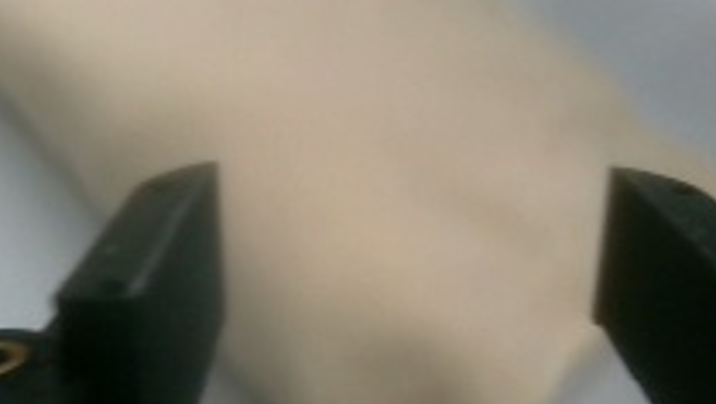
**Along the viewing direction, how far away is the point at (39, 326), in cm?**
16.2 centimetres

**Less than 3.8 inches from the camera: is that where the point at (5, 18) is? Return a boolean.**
False

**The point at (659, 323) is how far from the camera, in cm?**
9.0 centimetres

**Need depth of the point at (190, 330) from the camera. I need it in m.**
0.089 metres

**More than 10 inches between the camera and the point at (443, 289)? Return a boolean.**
False

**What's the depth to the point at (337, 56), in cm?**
23.2 centimetres

